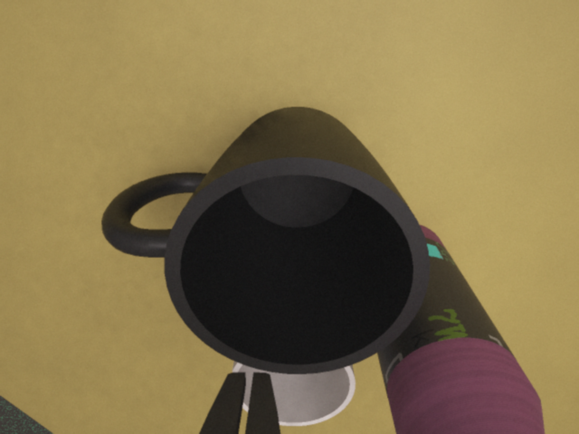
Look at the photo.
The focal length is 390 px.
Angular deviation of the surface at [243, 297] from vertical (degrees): 3
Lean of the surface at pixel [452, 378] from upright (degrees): 21
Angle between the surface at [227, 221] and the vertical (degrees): 5
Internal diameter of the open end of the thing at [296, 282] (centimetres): 7.2
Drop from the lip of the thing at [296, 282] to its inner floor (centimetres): 9.0
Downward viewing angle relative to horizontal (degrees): 62
